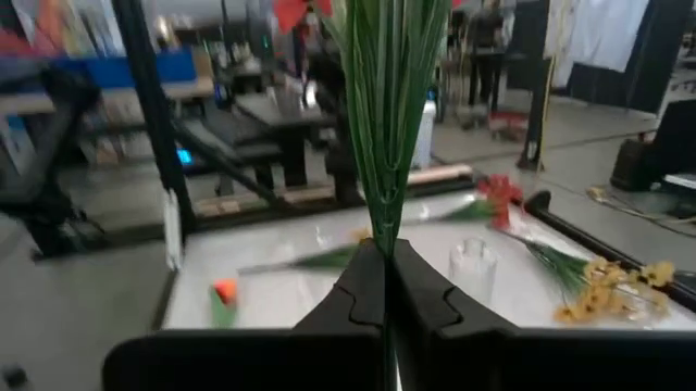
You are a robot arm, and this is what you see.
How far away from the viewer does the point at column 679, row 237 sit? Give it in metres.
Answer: 2.42 m
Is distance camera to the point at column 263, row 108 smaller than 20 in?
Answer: no
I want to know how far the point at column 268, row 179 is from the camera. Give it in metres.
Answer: 1.09 m
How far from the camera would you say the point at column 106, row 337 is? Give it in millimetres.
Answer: 1633 mm
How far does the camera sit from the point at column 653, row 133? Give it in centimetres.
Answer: 296 cm
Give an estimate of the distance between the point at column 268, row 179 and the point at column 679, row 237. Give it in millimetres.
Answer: 2897 mm
